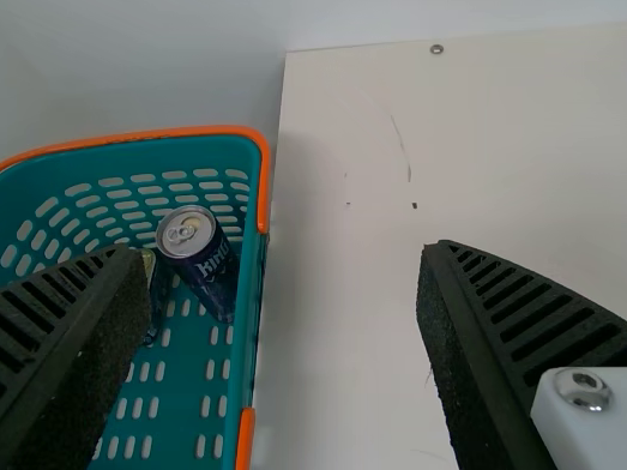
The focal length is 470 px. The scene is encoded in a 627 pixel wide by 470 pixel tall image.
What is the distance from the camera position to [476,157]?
1.390 ft

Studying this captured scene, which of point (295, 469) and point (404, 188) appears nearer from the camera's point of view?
point (295, 469)

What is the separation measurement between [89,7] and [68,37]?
5.5 centimetres

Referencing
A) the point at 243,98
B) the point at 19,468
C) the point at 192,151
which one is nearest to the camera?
the point at 19,468

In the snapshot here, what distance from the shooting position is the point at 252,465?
12.67 inches

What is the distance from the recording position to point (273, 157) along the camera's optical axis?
2.126 ft

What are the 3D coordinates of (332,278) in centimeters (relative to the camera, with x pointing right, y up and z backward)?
(1.6, -3.5, -38.3)

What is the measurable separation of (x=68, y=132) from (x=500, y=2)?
0.56 metres

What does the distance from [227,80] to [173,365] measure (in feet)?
1.12

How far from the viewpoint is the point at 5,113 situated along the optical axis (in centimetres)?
53.8

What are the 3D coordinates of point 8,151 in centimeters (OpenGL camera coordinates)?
(-36.2, 9.9, -54.8)

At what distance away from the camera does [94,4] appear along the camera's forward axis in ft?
1.62

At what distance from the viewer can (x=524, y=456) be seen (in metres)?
0.07

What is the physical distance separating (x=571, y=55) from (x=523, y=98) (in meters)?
0.08

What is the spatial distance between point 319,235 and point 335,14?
0.25m

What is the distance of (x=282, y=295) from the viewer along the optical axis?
38.2 cm

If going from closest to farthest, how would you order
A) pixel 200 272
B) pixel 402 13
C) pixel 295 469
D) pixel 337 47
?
pixel 295 469, pixel 200 272, pixel 402 13, pixel 337 47

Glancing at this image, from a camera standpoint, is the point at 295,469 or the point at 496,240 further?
the point at 496,240

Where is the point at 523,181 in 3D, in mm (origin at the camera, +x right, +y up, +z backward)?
(183, 47, -404)

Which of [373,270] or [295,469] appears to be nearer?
[295,469]

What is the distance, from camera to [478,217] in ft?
1.29

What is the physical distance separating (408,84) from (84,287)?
1.450 feet

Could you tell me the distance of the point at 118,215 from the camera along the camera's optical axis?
1.709 ft
